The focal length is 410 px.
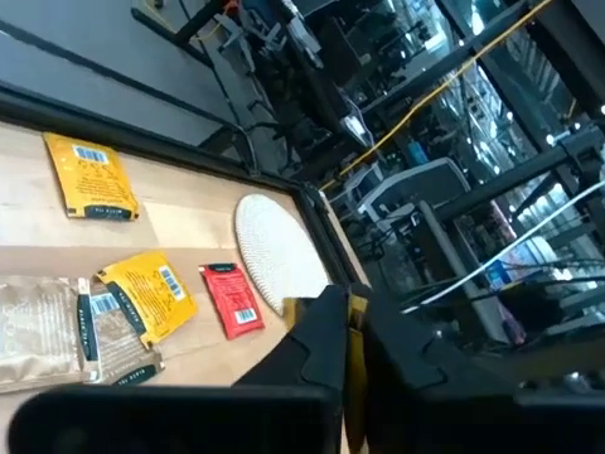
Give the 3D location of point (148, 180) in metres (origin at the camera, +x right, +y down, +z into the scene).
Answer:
(-0.146, -0.043, 0.382)

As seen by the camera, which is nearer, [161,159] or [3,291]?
[3,291]

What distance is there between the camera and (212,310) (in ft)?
1.214

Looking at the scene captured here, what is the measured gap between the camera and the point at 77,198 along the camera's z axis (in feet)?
0.965

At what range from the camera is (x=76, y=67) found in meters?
1.750

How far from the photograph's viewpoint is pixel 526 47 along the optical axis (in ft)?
11.005

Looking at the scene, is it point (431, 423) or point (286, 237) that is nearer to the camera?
point (431, 423)

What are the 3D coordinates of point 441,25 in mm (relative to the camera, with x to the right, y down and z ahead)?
(1167, -1686, 3437)

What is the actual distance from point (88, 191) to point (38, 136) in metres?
0.053

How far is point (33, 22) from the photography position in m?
1.670

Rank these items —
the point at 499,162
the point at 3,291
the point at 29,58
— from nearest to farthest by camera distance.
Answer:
the point at 3,291
the point at 29,58
the point at 499,162

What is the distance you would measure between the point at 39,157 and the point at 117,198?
6.2cm

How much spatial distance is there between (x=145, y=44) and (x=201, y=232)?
96.18 inches

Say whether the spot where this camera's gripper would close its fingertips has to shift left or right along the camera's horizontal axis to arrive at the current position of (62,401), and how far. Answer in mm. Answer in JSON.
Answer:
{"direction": "left", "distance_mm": 28}

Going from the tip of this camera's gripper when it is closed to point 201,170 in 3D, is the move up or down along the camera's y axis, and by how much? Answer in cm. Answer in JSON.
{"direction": "up", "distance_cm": 8.5}

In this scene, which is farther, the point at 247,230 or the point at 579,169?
the point at 579,169

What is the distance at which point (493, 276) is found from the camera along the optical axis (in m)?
1.361

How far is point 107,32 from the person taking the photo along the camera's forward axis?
7.009 feet

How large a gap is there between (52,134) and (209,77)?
2.930m

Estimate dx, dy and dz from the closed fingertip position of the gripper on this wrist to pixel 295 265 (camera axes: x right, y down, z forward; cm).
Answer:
(-1.8, 3.2, 44.0)

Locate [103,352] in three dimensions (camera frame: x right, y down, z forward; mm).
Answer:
(-123, 78, 249)

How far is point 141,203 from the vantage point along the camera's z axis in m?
0.360

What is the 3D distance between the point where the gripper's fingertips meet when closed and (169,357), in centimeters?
23.4

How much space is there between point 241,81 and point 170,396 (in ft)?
12.125

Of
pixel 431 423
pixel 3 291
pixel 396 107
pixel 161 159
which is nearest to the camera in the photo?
pixel 431 423

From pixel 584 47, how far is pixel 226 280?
3715 mm

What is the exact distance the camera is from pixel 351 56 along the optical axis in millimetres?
2095
